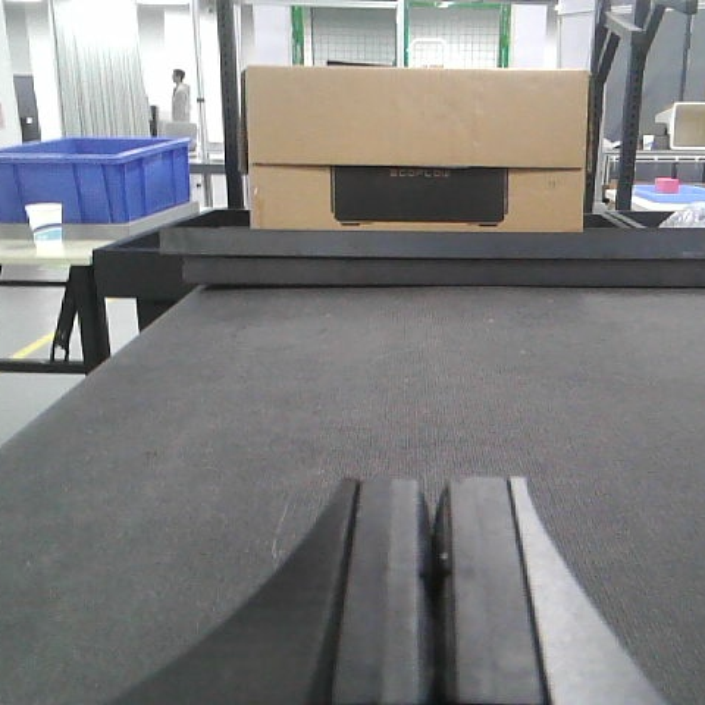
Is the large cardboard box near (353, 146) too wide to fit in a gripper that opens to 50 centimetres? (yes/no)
no

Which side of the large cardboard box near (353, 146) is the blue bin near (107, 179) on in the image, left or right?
left

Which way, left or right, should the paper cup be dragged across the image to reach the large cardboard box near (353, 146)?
right

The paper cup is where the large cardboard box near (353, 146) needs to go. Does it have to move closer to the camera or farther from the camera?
farther

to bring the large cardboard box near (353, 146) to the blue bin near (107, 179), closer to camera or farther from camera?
farther

